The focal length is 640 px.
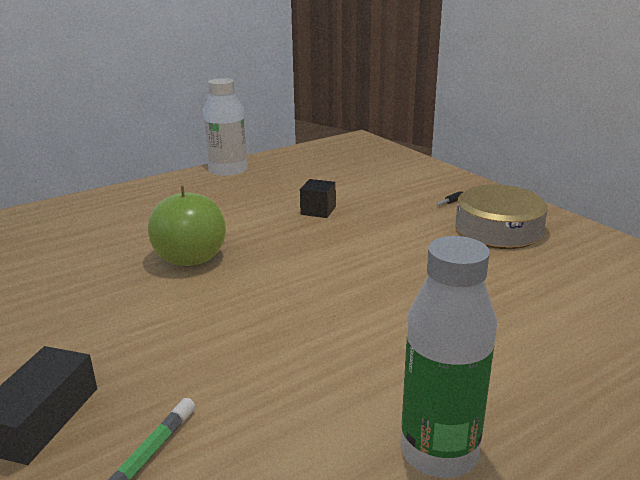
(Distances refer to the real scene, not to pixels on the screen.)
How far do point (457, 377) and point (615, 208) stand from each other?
0.580 m

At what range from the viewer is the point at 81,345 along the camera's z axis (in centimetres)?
47.3

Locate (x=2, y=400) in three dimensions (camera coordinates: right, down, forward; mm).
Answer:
(-188, 95, 377)

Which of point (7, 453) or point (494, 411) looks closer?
point (7, 453)

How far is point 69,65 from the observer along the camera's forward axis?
0.884 metres

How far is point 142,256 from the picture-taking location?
59.7 cm

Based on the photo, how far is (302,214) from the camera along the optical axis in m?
0.675

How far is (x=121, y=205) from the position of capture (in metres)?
0.705

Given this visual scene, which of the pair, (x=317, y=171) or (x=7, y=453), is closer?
(x=7, y=453)

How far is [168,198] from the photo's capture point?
56.3cm

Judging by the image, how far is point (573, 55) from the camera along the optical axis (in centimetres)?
79.9

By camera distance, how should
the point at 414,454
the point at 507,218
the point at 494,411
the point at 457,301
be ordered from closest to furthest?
the point at 457,301
the point at 414,454
the point at 494,411
the point at 507,218

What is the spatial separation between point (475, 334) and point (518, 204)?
0.323 metres

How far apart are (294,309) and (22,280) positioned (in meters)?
0.247

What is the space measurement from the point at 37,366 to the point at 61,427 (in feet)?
0.138

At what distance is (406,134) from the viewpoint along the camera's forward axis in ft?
12.597

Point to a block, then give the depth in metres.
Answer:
(42, 401), 0.375 metres

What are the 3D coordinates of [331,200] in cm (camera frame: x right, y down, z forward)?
(1.2, -4.2, 67.4)
